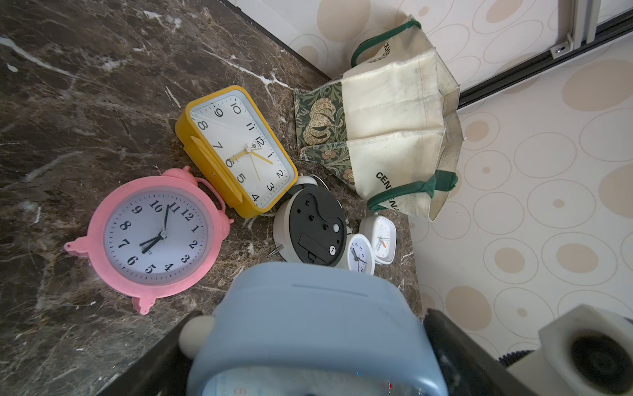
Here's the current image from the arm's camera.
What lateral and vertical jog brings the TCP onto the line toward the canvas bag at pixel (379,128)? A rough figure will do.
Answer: Correction is 11 cm right and 2 cm up.
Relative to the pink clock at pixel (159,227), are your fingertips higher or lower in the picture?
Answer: The fingertips are lower in the picture.
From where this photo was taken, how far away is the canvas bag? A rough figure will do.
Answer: About 36 cm from the camera.
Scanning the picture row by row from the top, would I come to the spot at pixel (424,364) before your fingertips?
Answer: No.
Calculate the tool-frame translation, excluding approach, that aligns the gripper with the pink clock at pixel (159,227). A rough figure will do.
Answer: Move 15 cm left and 3 cm down.
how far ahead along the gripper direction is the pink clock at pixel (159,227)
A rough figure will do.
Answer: Looks like 12 cm.
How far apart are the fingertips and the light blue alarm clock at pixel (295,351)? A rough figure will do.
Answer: approx 3 cm
